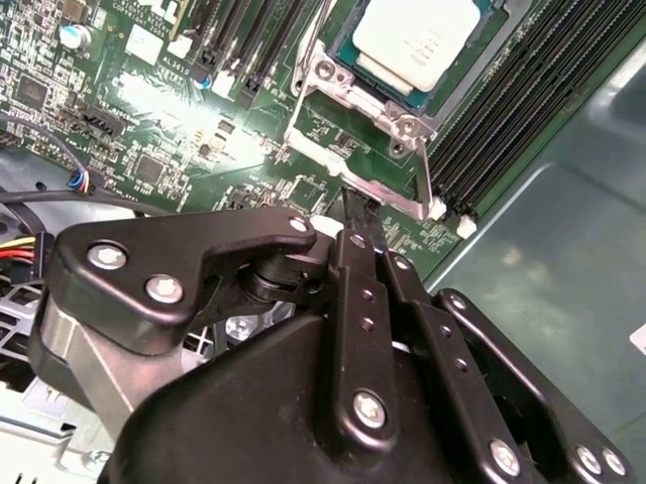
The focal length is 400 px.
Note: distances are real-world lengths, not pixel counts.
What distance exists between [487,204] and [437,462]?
0.170 metres

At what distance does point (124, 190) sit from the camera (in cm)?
20.4

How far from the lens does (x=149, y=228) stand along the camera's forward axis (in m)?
0.082

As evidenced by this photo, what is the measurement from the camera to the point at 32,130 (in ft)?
0.615

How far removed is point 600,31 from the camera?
174 mm

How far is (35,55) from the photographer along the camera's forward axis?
17.2 cm

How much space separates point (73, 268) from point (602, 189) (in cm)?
18.5

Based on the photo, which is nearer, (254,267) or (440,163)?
(254,267)

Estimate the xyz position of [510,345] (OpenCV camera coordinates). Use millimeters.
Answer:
(52, 29, 109)

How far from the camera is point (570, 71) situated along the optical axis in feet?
0.595

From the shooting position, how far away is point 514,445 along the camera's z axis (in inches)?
2.72

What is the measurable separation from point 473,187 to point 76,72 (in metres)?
0.196

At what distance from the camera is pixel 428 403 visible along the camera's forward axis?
8.0 centimetres

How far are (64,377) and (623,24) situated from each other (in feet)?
0.782

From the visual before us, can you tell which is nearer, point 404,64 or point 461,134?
point 404,64

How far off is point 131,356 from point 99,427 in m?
0.134

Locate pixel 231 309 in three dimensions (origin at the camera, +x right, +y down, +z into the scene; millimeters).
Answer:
(-23, 18, 103)

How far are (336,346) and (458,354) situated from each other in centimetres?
3.2

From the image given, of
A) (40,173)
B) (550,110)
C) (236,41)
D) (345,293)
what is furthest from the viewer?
(40,173)

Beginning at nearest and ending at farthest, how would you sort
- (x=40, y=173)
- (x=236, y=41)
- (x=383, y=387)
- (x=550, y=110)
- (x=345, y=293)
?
(x=383, y=387) < (x=345, y=293) < (x=236, y=41) < (x=550, y=110) < (x=40, y=173)

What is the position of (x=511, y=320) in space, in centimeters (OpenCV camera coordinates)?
(8.2, 3.5, 17.3)

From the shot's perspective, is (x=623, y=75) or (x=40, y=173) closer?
(x=623, y=75)

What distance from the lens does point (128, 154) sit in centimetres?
19.5
